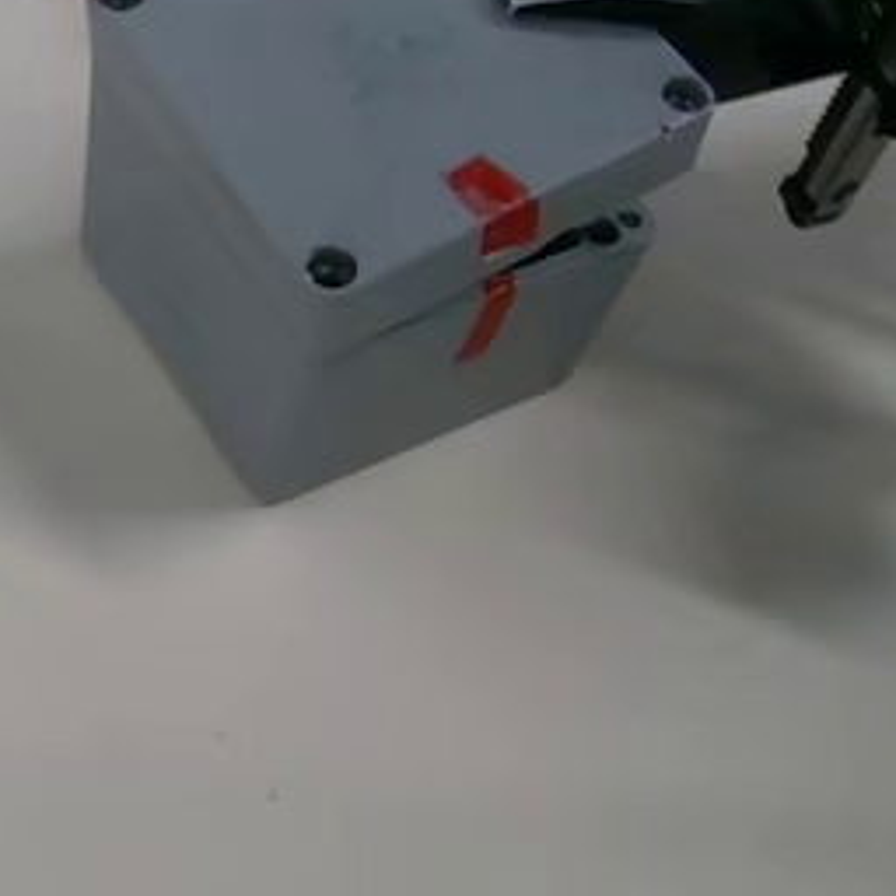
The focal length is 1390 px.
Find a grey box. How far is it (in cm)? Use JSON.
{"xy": [334, 145], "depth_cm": 21.3}
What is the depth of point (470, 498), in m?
0.257
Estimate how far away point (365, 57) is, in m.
0.222
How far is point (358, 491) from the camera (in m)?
0.253
